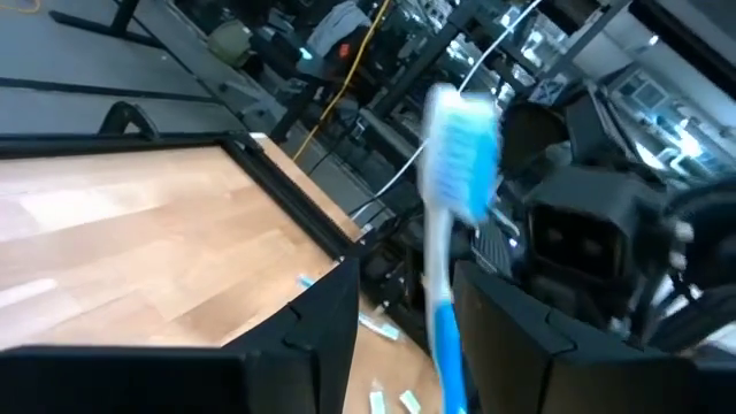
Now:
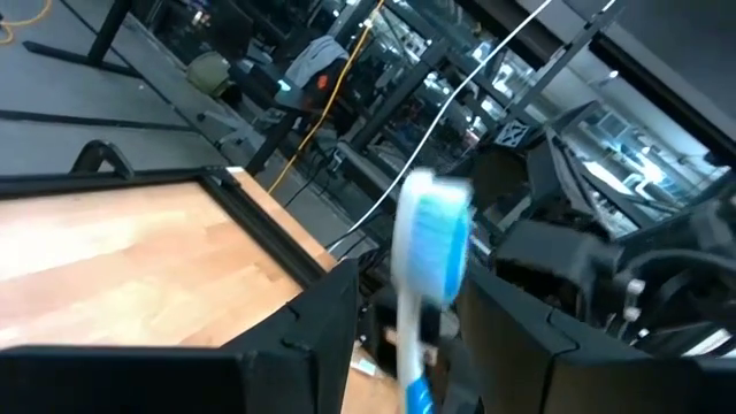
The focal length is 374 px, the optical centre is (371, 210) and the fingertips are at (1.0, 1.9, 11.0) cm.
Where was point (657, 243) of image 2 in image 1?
[715, 190]
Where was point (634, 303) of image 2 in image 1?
[682, 249]
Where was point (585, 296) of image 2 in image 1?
[627, 239]
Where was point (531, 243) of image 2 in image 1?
[572, 186]
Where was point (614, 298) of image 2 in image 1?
[659, 242]
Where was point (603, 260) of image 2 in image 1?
[649, 203]
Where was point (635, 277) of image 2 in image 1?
[685, 221]
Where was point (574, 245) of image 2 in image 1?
[617, 185]
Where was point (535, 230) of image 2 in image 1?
[576, 173]
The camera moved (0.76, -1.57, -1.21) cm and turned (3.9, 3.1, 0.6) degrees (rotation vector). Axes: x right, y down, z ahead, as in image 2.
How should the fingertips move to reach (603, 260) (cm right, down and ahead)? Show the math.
Same point in image 1: (649, 203)
Lens distortion: small
With the camera's turn undone = (649, 203) rotated by (-3.9, -3.1, -0.6) degrees = (619, 226)
Parallax in y = 226 - 260 = -34 px
Pixels from centre = 226 - 210 = 16 px
Depth = (focal length * move down - pixels from centre * move ahead) / parallax = (374 * (-1.57) - 16 * (-1.21)) / (-34) = (-587.18 - (-19.36)) / (-34) = -567.82 / (-34) = 16.7 cm
Right of the camera: about 10.5 cm
Down from the camera: about 2.3 cm
From the fingertips = (right, down, depth) - fingertips = (10.5, 2.3, 16.7) - (1.0, 1.9, 11.0) = (9.5, 0.4, 5.7) cm
If I closed now, would that point be between the fingertips? no
